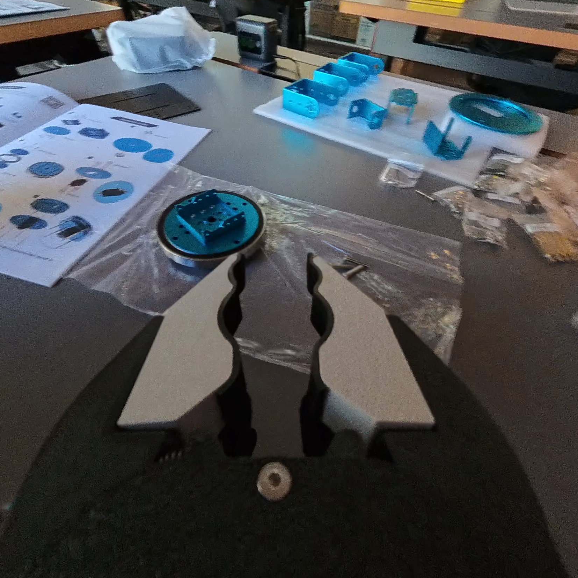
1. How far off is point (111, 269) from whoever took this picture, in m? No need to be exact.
0.23
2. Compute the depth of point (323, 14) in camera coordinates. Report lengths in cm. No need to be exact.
347
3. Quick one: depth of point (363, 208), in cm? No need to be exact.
29
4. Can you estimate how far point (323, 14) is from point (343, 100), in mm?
4331
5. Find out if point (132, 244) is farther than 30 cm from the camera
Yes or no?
no
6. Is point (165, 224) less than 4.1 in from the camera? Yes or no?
no
